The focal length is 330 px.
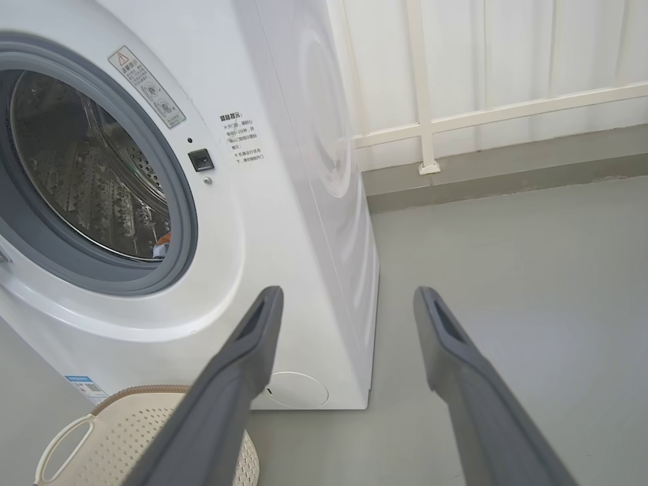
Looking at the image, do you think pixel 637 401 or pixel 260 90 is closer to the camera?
pixel 260 90

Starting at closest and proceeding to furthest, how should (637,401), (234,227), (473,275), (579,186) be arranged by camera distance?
1. (234,227)
2. (637,401)
3. (473,275)
4. (579,186)

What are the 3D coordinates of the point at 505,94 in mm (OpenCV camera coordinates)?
(555, -455, 996)

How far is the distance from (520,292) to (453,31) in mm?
752

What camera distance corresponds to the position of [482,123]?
1.016 meters

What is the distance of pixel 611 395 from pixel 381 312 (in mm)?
408

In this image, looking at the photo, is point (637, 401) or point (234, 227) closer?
point (234, 227)

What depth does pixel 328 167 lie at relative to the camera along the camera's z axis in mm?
459

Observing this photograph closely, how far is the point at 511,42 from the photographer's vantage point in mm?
915

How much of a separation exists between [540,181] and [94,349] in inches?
46.02

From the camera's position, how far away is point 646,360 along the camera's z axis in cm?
48.2

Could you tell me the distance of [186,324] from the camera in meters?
0.501

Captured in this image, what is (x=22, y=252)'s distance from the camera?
48.0cm

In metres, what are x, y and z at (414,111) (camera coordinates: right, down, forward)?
(0.287, -0.421, 1.056)

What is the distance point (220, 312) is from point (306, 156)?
238mm

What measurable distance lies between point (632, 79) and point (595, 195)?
1.214ft

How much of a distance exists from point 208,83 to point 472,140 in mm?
1084

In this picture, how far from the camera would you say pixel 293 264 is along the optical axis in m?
0.383

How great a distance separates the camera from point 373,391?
0.576 meters

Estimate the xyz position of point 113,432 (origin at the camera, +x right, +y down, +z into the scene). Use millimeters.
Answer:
(-344, 309, 547)

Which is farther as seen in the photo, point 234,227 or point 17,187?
point 17,187

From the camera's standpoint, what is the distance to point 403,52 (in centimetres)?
97.0

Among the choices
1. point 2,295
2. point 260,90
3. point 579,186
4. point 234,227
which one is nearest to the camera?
point 260,90
